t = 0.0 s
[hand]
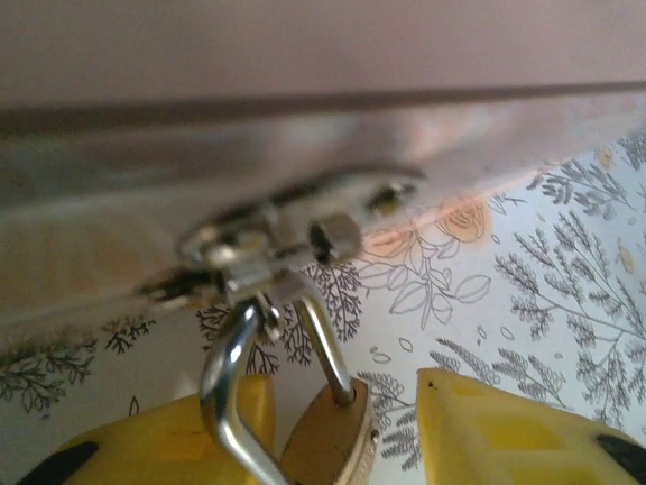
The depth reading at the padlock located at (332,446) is 8.8 cm.
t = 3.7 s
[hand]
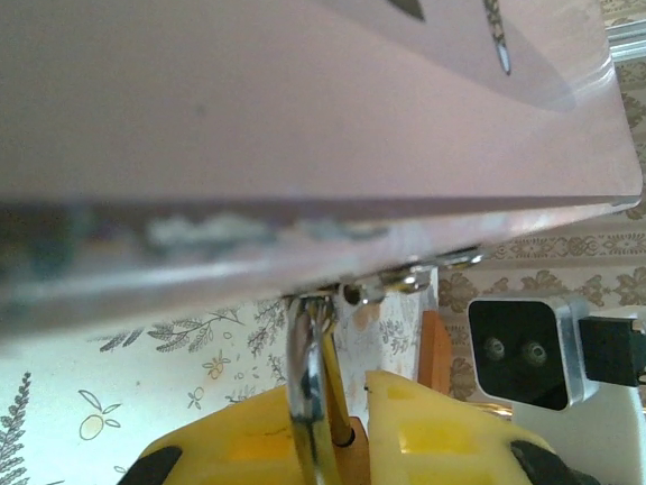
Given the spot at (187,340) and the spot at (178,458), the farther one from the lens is the spot at (187,340).
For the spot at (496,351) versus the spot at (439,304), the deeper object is the spot at (439,304).
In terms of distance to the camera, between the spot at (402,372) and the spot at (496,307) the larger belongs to the spot at (402,372).
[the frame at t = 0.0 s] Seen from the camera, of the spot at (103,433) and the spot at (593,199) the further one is the spot at (593,199).
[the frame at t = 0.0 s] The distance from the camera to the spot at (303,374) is 11.2 cm.
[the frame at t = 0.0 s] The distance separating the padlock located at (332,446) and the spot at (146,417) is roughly 3.6 cm.
